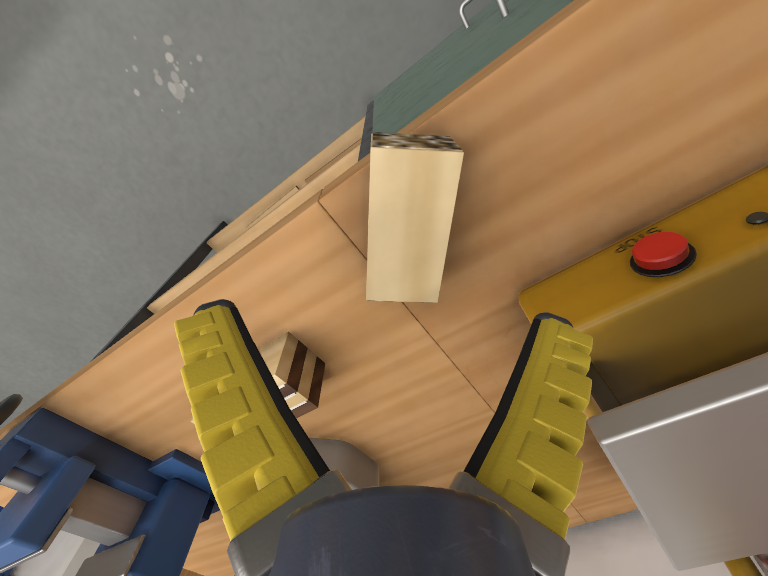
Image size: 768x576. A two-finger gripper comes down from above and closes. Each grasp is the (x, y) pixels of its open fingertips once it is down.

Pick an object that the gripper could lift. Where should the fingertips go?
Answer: [[352, 213], [457, 217]]

